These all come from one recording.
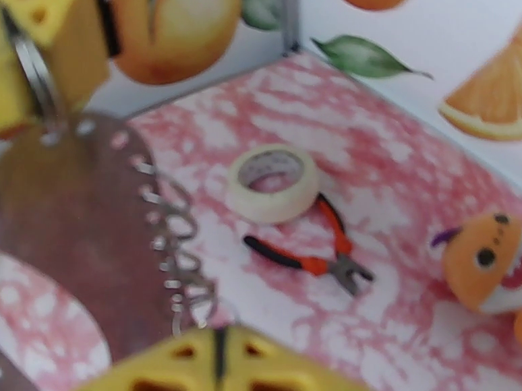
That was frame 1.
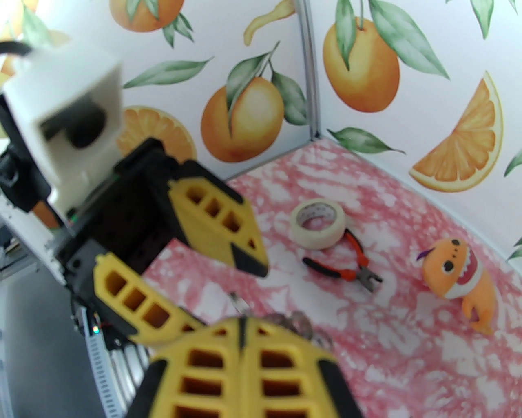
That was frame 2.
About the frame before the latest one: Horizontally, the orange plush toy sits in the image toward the right.
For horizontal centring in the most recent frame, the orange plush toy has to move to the left.
